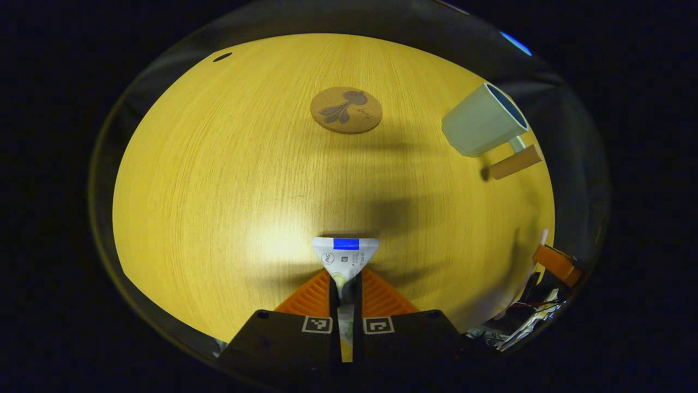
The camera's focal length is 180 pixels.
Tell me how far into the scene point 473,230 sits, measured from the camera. Depth: 171 mm.
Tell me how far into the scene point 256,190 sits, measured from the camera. Depth: 141 mm.
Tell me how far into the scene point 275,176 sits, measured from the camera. Depth: 147 mm.
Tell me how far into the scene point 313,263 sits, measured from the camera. Depth: 139 mm.
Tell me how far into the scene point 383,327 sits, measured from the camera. Depth: 59 mm.
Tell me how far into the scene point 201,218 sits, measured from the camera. Depth: 126 mm.
